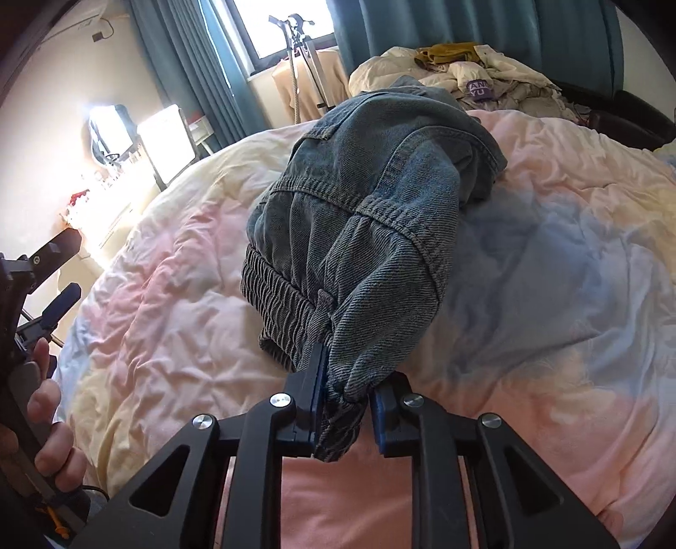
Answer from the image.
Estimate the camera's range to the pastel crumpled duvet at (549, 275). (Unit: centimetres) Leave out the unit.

17.9

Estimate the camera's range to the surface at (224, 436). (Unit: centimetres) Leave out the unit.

6.4

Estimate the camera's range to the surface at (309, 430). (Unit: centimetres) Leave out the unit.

6.9

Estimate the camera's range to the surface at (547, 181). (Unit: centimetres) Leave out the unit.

24.5

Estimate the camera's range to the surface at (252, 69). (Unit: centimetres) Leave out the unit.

117.9

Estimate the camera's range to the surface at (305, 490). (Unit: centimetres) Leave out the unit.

12.8

